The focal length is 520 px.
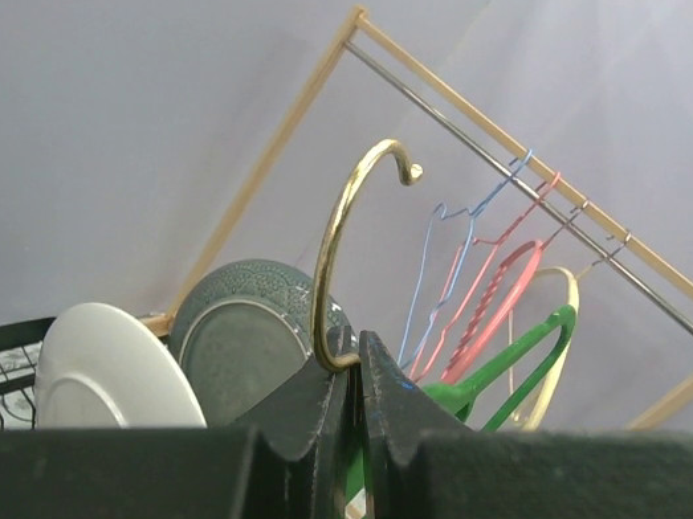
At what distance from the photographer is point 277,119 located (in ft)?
2.70

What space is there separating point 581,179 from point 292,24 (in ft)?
1.55

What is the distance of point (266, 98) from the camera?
30.72 inches

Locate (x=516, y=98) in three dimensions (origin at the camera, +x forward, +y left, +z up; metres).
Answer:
(0.834, -0.273, 0.258)

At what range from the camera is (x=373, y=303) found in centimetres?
99.9

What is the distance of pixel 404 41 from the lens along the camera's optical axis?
869 mm

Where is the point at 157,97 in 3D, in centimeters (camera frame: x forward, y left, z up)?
(66.5, 23.9, 20.4)

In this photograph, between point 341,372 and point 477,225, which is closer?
point 341,372

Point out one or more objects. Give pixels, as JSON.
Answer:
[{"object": "hook", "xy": [326, 254]}, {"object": "green bars", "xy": [518, 350]}]

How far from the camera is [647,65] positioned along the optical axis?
2.359 feet

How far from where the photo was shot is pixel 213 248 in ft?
2.76

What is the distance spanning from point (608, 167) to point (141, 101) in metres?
0.65

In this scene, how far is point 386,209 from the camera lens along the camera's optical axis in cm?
98.5

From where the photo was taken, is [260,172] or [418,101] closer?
[418,101]

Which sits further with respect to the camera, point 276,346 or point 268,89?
point 268,89

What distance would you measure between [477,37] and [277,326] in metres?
0.67

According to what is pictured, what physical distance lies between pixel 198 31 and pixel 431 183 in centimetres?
46.3

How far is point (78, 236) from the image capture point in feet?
2.42
